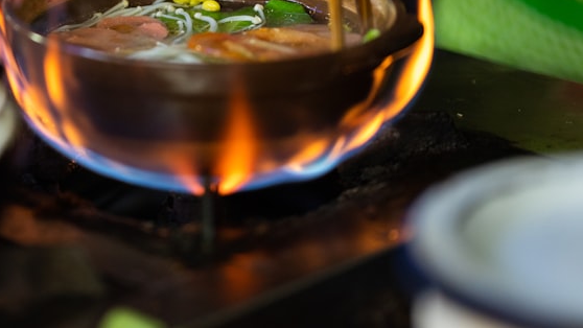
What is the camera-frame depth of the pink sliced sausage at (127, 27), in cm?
116.6
